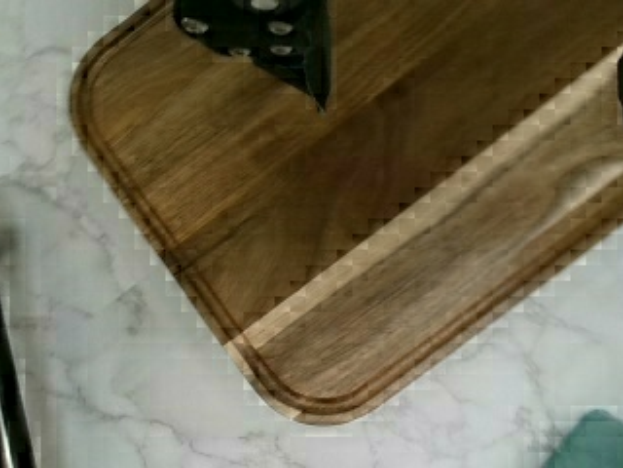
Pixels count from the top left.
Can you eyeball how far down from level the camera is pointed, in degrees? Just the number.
80
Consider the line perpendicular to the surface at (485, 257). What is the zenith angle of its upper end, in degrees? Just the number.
5
